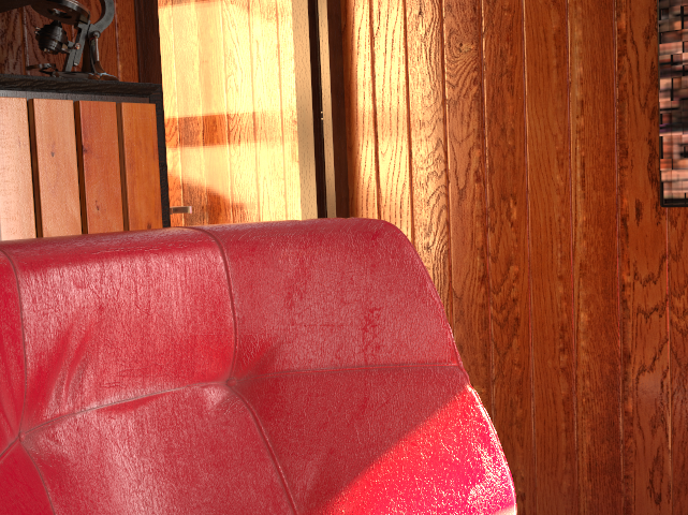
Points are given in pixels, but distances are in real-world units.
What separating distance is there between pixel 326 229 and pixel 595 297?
1.49 metres

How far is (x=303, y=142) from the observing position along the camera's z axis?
110 inches

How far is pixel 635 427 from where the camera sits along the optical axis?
2297 mm

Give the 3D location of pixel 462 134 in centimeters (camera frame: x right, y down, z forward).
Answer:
(31, -33, 253)

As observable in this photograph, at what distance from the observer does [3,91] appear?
161cm

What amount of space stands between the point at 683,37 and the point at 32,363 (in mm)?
1737

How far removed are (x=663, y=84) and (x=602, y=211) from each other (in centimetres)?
34

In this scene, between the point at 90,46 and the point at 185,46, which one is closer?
the point at 90,46

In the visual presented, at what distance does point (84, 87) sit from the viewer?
1.74 meters

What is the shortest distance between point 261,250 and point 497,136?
1604 millimetres

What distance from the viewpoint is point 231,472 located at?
0.93 metres

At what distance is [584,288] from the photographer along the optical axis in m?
2.35

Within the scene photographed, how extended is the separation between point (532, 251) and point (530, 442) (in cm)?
50

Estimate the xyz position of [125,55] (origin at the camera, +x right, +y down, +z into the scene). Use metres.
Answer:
(-0.50, -0.46, 2.17)

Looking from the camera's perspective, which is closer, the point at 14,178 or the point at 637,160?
the point at 14,178

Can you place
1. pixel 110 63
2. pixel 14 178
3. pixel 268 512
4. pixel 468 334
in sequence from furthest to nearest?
1. pixel 468 334
2. pixel 110 63
3. pixel 14 178
4. pixel 268 512

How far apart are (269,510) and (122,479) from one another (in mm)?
153

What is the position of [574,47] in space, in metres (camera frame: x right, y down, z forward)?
(0.56, -0.51, 2.31)

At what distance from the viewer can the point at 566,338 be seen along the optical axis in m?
2.39

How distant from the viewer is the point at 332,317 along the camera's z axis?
975 mm

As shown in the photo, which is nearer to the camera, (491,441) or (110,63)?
(491,441)

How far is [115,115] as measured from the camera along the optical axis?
1760 millimetres

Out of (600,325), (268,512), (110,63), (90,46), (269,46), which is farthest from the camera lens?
(269,46)
